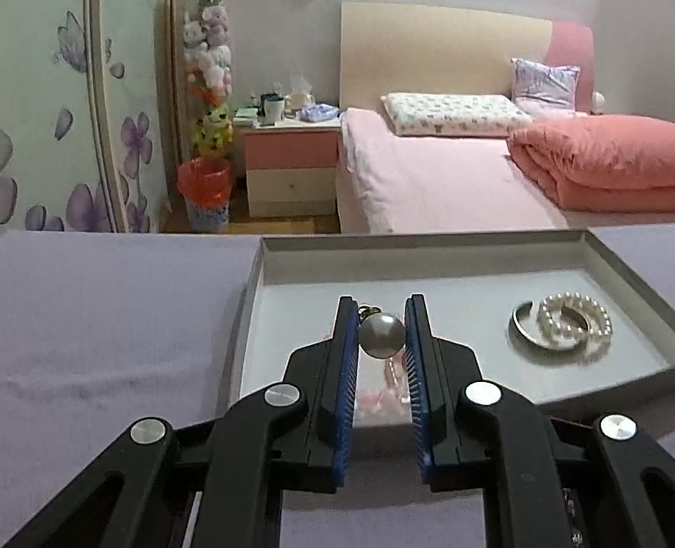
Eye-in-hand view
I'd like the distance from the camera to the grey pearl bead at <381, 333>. About 0.122 metres.
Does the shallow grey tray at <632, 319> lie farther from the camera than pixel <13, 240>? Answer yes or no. No.
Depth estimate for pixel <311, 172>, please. About 1.979 metres.
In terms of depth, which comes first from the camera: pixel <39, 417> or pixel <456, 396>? Pixel <456, 396>.
